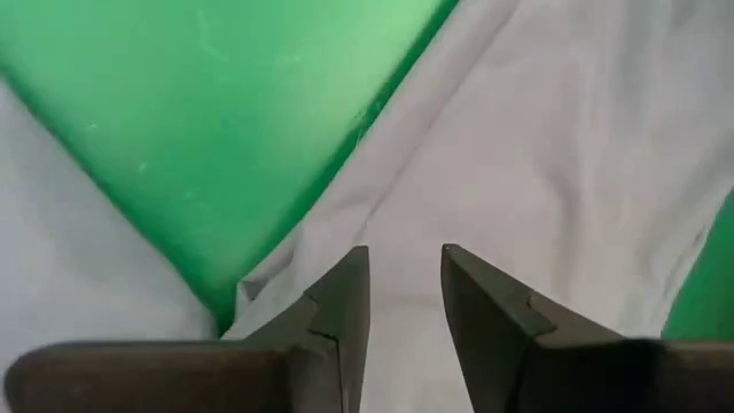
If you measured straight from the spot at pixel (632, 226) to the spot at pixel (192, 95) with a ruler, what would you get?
23.5 centimetres or so.

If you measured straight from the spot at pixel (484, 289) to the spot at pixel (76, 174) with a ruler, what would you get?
12.7 centimetres or so.

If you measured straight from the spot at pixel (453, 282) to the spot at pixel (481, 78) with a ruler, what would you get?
10.9 centimetres or so.

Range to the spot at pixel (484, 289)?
I'd say 7.6 centimetres.

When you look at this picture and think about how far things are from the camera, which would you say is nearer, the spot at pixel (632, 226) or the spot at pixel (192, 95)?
That's the spot at pixel (192, 95).

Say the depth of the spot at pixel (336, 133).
The depth is 14.8 centimetres.

